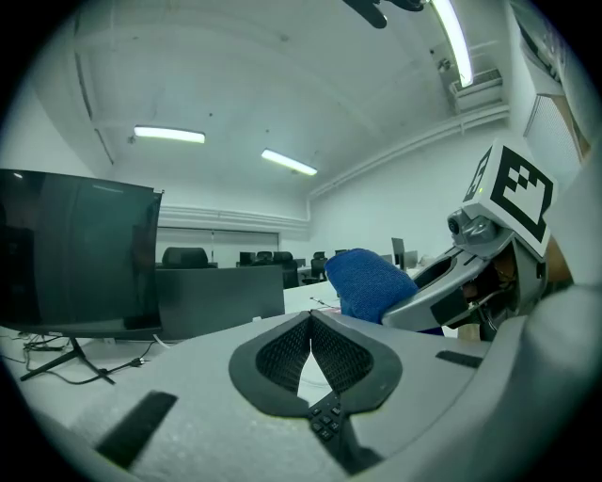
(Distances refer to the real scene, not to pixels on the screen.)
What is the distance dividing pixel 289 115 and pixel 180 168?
8.806 feet

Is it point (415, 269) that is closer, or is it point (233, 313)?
point (233, 313)

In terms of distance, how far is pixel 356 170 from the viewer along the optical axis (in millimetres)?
2794

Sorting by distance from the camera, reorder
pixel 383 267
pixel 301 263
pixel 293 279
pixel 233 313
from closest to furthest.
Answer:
1. pixel 383 267
2. pixel 233 313
3. pixel 293 279
4. pixel 301 263

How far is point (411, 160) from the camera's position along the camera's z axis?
2.154 metres

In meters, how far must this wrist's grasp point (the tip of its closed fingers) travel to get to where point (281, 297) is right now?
0.503

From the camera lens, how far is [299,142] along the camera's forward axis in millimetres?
2594

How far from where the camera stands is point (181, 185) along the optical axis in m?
2.454

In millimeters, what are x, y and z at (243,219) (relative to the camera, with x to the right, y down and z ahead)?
(-1549, -537, 3319)

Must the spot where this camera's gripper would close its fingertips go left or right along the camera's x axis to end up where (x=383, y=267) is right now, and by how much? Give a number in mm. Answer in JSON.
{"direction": "right", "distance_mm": 76}

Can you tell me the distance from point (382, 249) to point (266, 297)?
9.031 feet

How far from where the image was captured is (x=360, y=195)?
308.0 centimetres

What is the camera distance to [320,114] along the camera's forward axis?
6.450 feet

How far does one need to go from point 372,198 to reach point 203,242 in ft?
12.884

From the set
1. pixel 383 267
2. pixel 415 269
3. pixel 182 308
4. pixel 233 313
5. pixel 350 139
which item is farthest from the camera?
pixel 350 139

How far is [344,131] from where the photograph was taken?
7.606 feet

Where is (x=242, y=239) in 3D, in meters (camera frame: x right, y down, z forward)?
(-1.632, -0.051, 3.459)

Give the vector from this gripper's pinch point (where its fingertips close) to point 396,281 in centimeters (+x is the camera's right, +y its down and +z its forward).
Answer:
(8.4, -1.3, 1.9)

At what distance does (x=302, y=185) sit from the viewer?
4.104 m

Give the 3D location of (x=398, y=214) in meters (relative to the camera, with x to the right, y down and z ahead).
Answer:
(1.771, -0.528, 2.443)

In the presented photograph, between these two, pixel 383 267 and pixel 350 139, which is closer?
pixel 383 267

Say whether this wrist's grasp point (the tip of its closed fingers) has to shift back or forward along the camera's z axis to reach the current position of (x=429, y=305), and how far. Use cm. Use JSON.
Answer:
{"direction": "back", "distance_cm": 1.9}

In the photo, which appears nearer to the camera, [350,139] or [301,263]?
[350,139]

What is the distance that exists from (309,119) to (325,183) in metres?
1.663

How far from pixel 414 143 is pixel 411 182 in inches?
27.82

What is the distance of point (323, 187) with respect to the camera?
3.561 meters

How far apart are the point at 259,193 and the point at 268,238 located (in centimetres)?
124.6
